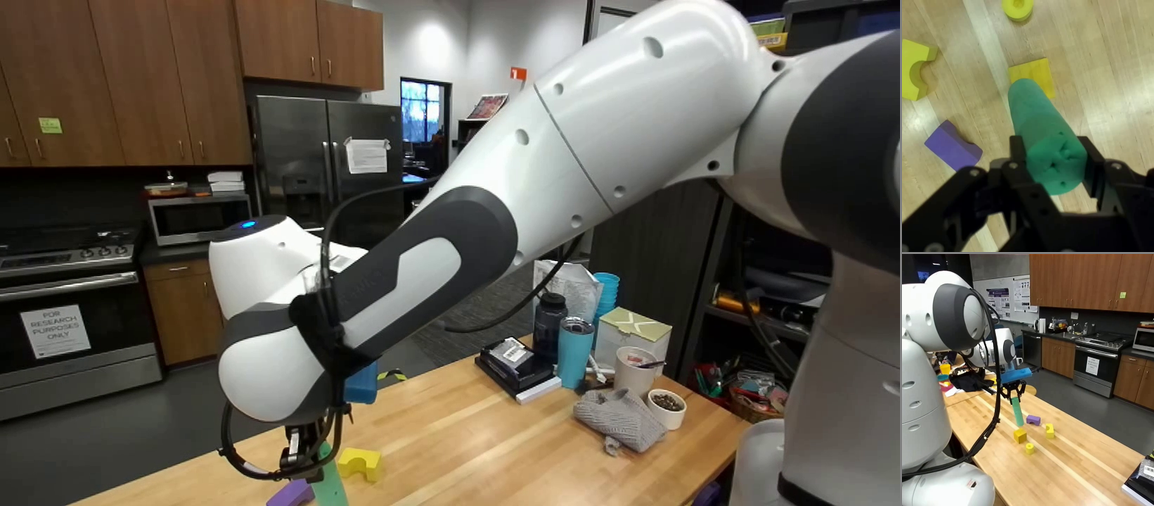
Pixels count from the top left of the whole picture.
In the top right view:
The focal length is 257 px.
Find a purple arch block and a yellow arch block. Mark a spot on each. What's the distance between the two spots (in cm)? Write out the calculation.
Purple arch block: at (951, 146), depth: about 36.5 cm
Yellow arch block: at (903, 71), depth: about 34.2 cm
Gap across the image: about 11.7 cm
Depth gap = 36.5 - 34.2 = 2.3 cm
Straight-line distance = sqrt(gap across the image^2 + depth gap^2) = sqrt(11.7^2 + 2.3^2) = 11.9 cm
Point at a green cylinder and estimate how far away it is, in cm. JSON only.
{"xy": [1047, 134], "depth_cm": 14.1}
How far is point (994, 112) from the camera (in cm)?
38.7
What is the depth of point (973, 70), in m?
0.372
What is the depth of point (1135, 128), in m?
0.374
